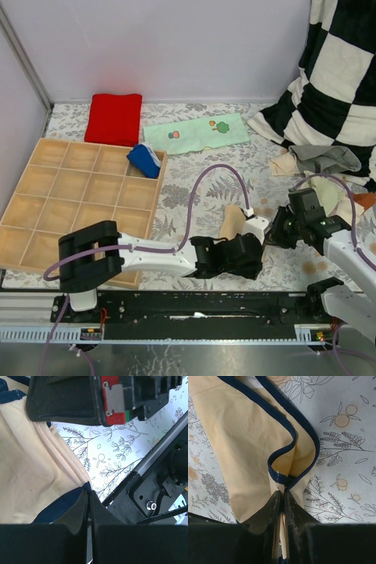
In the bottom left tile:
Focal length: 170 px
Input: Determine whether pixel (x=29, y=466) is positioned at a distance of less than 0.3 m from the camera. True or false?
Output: True.
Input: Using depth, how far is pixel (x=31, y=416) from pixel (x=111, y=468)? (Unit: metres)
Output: Around 0.122 m.
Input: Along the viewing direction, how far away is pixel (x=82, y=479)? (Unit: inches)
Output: Around 6.9 in.
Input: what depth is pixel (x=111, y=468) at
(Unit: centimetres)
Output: Around 21.9 cm.
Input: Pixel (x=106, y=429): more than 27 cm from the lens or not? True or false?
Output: False.
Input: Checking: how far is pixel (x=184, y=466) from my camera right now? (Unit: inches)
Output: Around 8.9 in.
